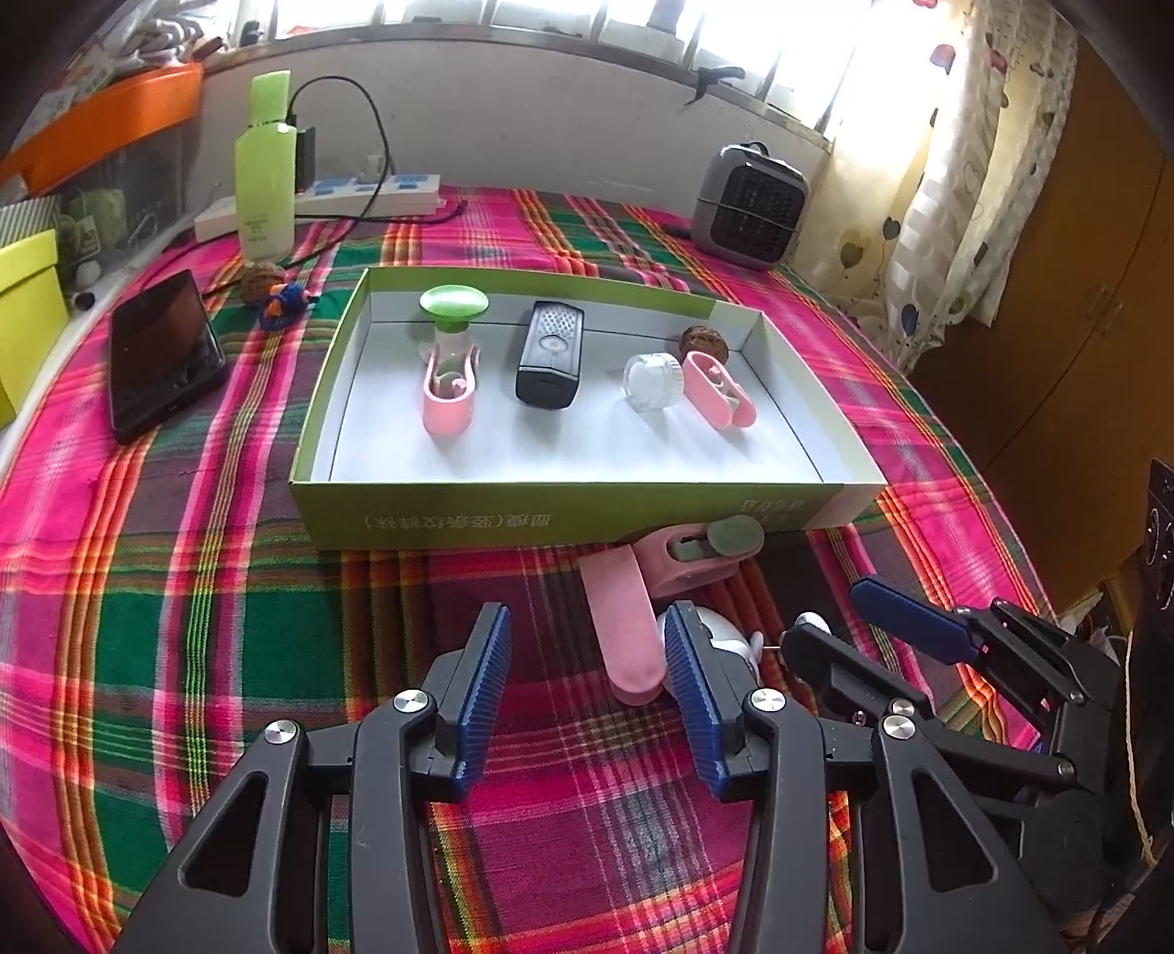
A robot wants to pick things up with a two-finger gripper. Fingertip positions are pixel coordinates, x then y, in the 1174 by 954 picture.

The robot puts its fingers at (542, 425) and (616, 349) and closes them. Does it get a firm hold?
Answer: No

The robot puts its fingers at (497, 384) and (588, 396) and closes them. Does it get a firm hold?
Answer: Yes

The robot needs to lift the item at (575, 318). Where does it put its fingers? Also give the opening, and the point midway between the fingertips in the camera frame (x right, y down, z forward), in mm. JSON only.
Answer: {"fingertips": [[500, 355], [596, 374]], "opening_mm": 49, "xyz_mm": [-19, -67, 218]}

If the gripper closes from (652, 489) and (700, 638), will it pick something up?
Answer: Yes

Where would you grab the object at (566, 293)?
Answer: [[294, 421], [377, 422]]

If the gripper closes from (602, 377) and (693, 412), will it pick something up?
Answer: Yes

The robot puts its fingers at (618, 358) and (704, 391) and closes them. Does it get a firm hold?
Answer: No

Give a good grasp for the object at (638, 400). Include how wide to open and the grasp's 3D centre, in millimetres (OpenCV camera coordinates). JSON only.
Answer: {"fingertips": [[610, 405], [685, 395]], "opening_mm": 47, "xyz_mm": [31, -49, 218]}

